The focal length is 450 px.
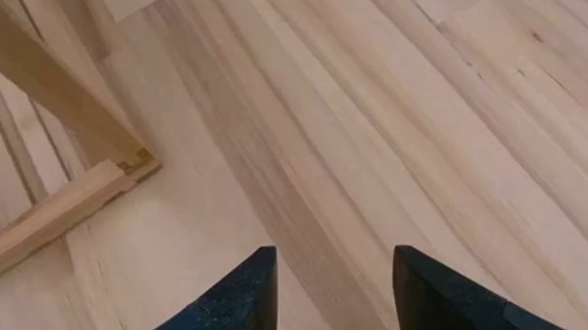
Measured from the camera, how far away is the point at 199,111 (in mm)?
298

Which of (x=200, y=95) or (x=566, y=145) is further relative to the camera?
(x=200, y=95)

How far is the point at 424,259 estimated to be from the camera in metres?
0.096

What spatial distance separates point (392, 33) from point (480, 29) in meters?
0.057

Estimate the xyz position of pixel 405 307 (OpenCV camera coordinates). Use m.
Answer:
(0.024, 0.030, 0.092)

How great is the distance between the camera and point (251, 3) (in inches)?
13.03

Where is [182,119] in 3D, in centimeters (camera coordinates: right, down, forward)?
(-7.3, -3.0, 29.7)

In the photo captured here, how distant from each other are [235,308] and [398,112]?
22.7 centimetres

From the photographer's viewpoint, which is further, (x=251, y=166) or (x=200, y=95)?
(x=200, y=95)

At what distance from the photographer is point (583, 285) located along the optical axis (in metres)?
0.222

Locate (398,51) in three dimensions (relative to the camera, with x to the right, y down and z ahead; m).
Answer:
(0.069, -0.075, 0.296)

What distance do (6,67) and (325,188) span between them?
0.166 m

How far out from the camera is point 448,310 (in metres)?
0.073

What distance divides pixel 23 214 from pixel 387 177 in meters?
0.217

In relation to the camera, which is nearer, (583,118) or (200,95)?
(583,118)

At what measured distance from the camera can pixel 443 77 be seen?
0.931 ft

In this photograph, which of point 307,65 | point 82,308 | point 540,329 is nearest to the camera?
point 540,329

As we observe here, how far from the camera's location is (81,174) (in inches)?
11.25

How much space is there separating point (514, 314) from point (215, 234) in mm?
209

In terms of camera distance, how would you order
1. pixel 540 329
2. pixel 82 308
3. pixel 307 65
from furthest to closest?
1. pixel 307 65
2. pixel 82 308
3. pixel 540 329

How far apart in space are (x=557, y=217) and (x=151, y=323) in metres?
0.231

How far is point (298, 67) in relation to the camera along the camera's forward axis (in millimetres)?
302

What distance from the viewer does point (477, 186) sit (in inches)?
9.89
